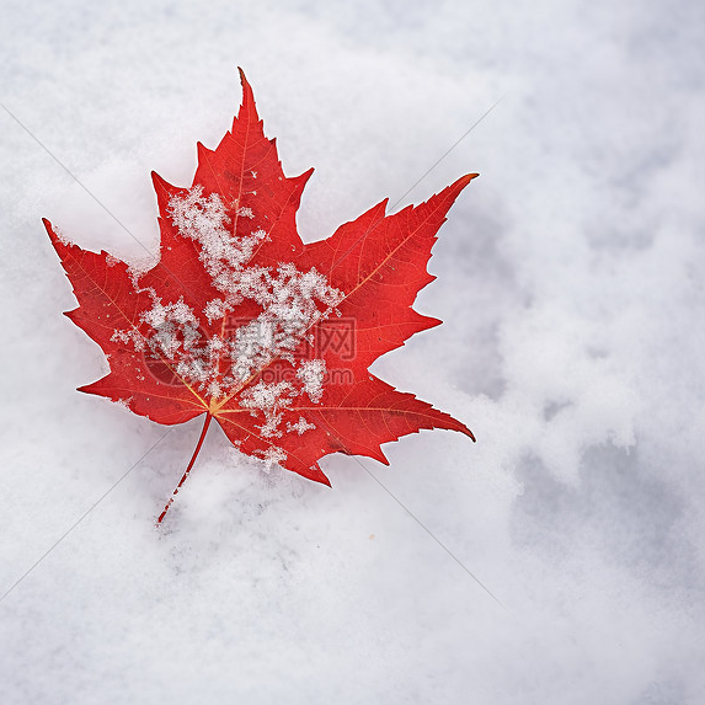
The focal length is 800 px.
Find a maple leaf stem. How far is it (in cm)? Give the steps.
Position in the image: (187, 468)
Edges: (158, 525), (211, 415)
Span in pixels = sqrt((211 - 158)**2 + (525 - 415)**2) = 122 px
Real span ~ 2.7 cm
Depth = focal length * real span / span in pixels = 800 * 2.7 / 122 = 17.7 cm
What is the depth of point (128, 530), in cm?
18.1
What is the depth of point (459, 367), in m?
0.19
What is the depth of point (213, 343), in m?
0.17
